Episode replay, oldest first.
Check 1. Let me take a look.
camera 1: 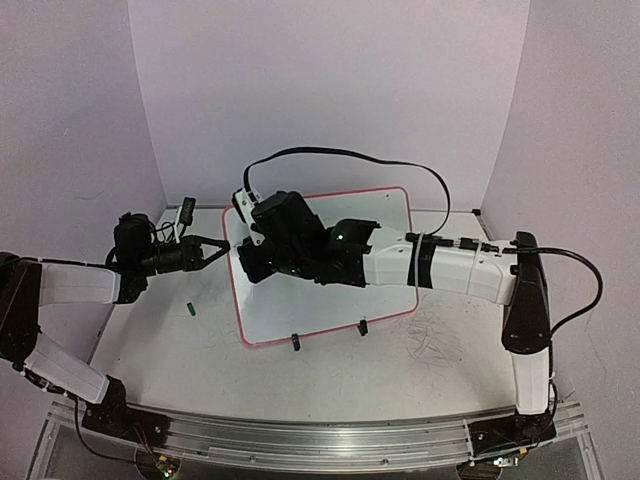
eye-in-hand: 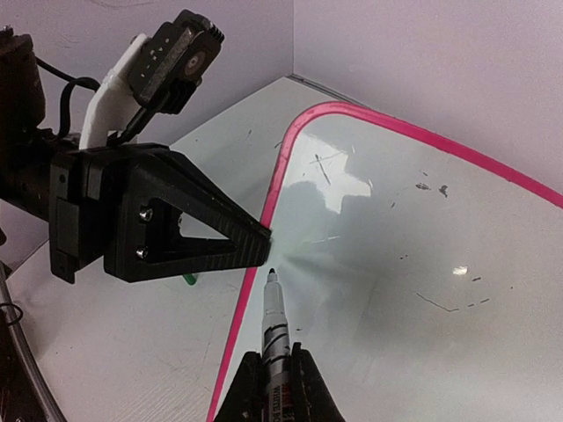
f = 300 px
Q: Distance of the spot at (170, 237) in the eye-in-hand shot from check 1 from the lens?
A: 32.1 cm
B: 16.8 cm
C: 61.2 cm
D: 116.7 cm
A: B
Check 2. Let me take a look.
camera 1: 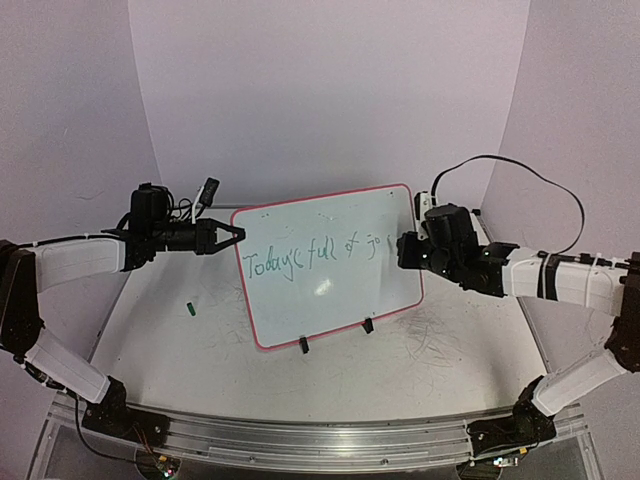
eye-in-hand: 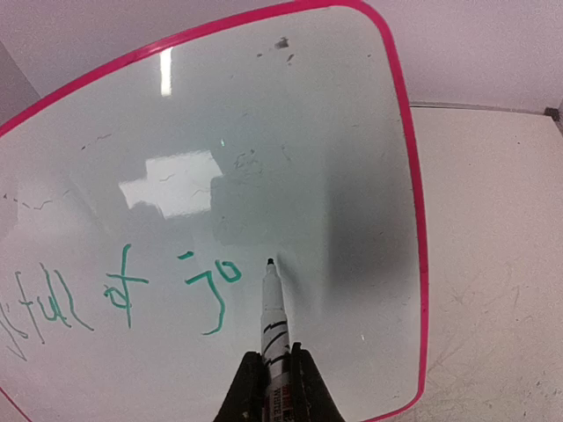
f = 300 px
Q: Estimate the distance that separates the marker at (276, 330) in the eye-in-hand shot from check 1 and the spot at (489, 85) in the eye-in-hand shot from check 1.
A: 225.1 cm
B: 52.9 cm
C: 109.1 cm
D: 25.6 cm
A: B
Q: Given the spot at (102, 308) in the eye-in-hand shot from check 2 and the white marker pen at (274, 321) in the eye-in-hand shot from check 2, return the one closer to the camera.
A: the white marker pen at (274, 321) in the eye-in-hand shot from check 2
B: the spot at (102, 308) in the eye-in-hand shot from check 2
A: A
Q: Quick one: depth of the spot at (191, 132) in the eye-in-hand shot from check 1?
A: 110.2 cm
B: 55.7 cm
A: B
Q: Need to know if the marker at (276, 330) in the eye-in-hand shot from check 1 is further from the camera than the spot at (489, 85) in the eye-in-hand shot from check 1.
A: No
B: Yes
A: A
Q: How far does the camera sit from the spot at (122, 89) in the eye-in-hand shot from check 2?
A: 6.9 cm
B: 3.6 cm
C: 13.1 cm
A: C
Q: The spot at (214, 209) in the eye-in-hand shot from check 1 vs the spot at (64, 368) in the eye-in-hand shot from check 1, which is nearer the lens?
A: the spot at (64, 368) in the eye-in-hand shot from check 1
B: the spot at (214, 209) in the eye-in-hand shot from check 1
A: B
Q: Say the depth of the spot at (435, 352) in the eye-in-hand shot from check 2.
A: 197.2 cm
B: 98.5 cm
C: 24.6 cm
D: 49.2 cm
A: C
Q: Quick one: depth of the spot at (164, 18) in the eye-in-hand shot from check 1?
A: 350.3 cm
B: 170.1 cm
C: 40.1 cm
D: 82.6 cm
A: C
